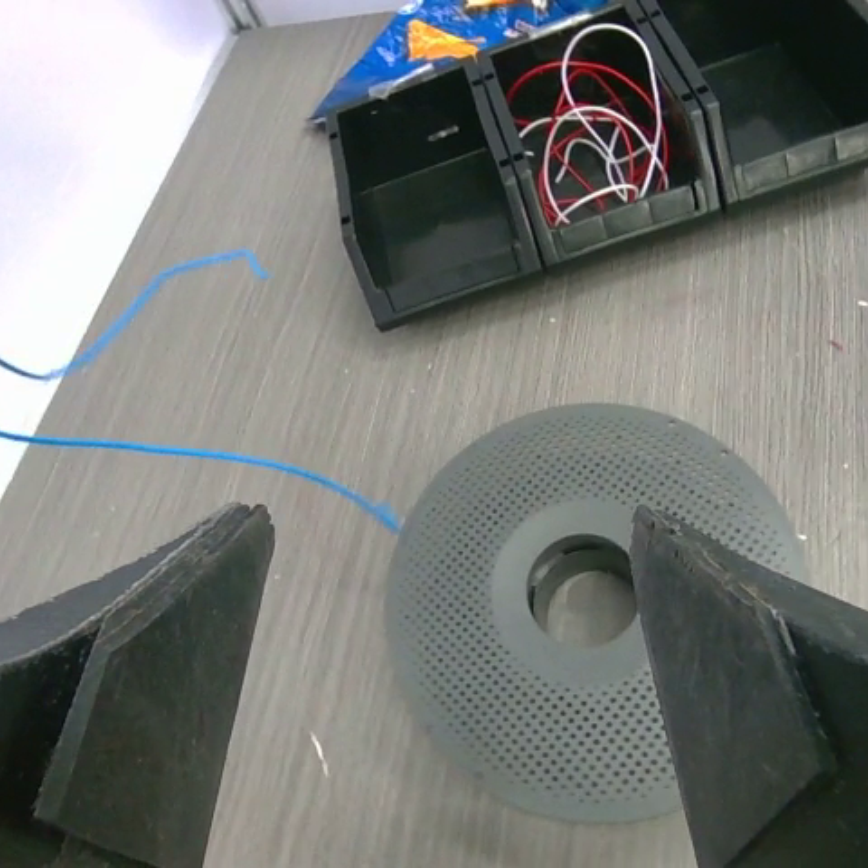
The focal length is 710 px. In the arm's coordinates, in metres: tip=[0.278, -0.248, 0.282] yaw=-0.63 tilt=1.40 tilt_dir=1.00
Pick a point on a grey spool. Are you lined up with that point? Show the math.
Grey spool: at (548, 722)
Where the gripper would land, going straight down: (591, 686)
Offset right in the picture ≈ -0.019 m
Offset up in the picture ≈ -0.014 m
Picture right, in the arm's axes = (cos(yaw), sin(yaw)) = (cos(-0.63), sin(-0.63)) = (0.808, -0.589)
Picture up, in the arm's axes = (-sin(yaw), cos(yaw)) = (0.589, 0.808)
Move = offset right × picture right + offset up × picture up = -0.019 × (0.808, -0.589) + (-0.014) × (0.589, 0.808) = (-0.024, 0.000) m
New position = tip + move = (0.278, -0.248) + (-0.024, 0.000) = (0.254, -0.248) m
Length of the move = √((-0.024)² + 0.000²) = 0.024 m
Lined up (within 0.02 m)? 0.024 ≥ 0.02, so no
